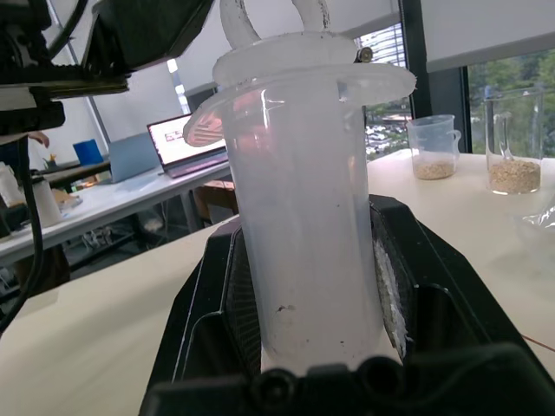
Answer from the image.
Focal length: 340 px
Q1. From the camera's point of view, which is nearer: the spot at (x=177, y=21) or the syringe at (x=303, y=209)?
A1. The nearer one is the syringe at (x=303, y=209).

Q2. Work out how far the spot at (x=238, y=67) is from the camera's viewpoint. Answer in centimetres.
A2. I'd say 7.5 centimetres.

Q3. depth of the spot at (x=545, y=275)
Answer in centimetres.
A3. Maybe 27.4 centimetres.

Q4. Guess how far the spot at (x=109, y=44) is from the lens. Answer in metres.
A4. Maybe 0.135 metres.

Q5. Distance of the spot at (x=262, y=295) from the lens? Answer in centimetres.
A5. About 8.2 centimetres from the camera.

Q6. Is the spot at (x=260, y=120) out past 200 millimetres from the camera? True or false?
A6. false

